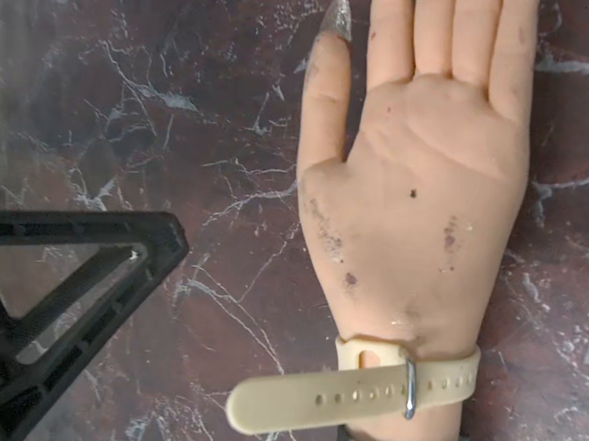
1. Along the viewing direction, how far away is pixel x=286, y=205? In cm, please. Number only.
24.9
2. Please tell me the depth of pixel x=331, y=216 as seen from the camera. In cm, please. Number only.
16.9
3. Between pixel x=63, y=344 and pixel x=237, y=267, which is nearer the lens?
pixel x=63, y=344
